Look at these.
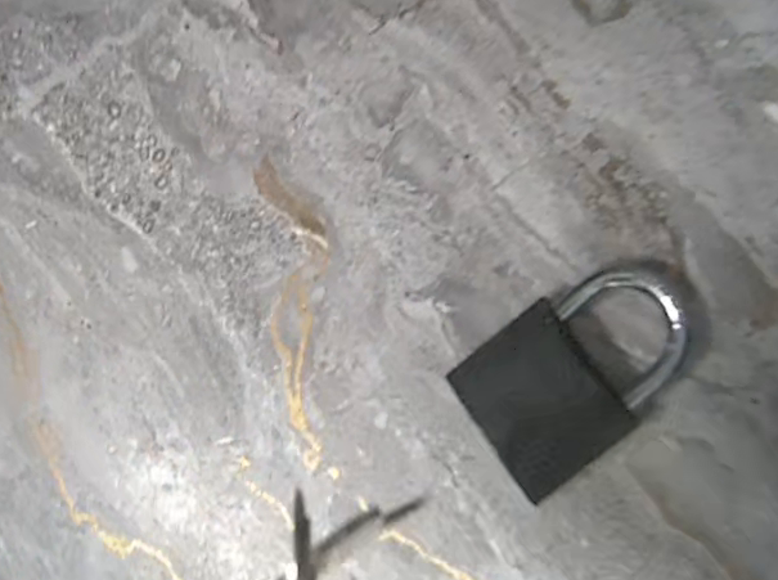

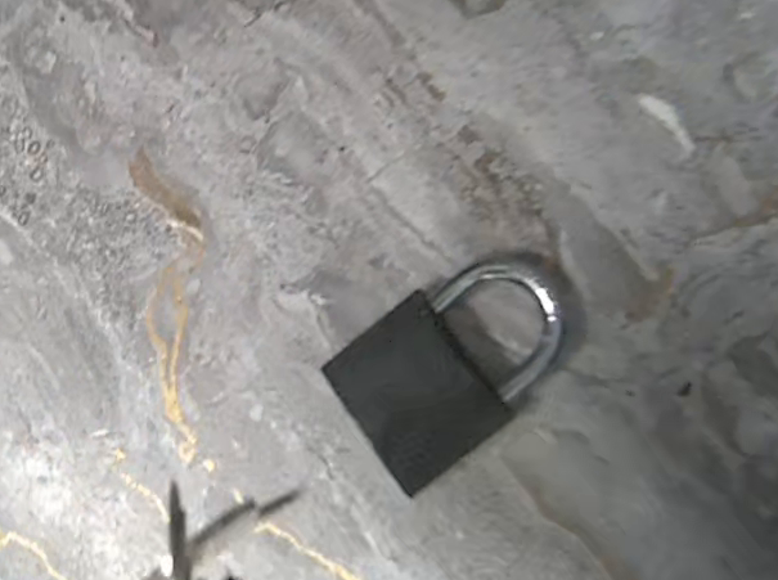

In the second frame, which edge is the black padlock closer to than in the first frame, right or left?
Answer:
Left.
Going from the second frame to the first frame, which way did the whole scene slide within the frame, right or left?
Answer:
Right.
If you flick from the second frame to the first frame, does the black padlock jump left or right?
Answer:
Right.
